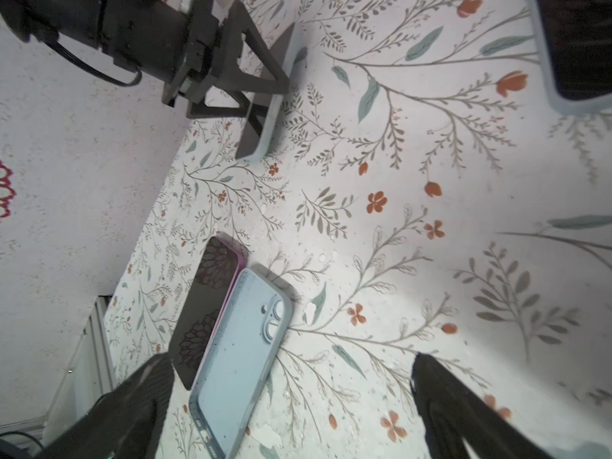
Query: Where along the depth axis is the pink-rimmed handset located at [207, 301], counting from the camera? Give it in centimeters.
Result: Around 28.1 centimetres
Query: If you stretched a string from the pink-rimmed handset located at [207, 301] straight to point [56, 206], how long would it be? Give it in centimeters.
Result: Around 36.7 centimetres
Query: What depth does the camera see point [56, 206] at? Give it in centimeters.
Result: Around 42.0 centimetres
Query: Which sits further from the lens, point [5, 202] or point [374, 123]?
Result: Point [5, 202]
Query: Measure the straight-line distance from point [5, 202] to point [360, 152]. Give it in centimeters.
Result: Around 53.9 centimetres
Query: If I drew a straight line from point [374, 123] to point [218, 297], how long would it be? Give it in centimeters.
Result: Around 22.0 centimetres
